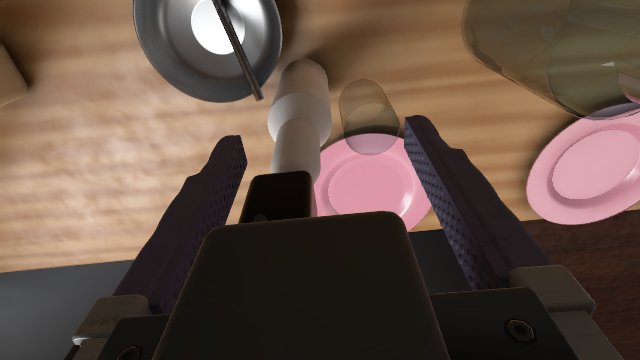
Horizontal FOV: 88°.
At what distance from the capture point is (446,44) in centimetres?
39.1

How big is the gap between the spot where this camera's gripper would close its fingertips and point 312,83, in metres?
0.17

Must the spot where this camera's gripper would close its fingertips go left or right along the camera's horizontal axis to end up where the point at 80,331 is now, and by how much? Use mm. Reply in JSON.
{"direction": "left", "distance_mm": 55}

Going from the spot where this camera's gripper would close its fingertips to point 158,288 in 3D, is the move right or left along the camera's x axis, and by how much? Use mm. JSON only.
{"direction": "left", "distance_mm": 43}

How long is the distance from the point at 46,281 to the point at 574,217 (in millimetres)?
980

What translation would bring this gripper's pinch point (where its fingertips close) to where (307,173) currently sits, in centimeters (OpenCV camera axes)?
(-0.9, 1.6, 2.9)

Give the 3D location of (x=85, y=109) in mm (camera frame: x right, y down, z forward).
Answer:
(-304, -92, 429)

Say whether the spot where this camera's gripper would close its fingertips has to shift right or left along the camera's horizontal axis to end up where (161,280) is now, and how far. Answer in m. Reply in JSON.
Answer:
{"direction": "left", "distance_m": 0.044}

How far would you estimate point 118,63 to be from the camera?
0.40m

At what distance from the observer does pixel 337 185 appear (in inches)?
19.32

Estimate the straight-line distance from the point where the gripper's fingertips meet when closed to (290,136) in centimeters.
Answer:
7.8

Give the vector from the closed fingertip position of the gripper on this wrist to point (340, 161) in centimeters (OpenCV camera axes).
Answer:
(2.7, -0.6, 29.2)

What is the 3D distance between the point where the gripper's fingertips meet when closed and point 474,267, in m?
0.10

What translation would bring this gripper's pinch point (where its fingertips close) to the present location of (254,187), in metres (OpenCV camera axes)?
(-0.039, 0.024, 0.020)

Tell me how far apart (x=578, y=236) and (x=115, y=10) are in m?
2.19

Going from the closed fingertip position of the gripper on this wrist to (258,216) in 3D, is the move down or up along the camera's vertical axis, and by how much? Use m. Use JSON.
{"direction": "down", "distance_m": 0.026}

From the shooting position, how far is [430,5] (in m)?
0.37

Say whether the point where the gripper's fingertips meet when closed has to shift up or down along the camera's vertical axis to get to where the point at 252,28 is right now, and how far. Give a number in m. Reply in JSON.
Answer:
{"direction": "up", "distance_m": 0.150}

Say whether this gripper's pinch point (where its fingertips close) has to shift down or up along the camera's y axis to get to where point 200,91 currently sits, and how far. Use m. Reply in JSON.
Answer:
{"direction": "up", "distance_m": 0.082}
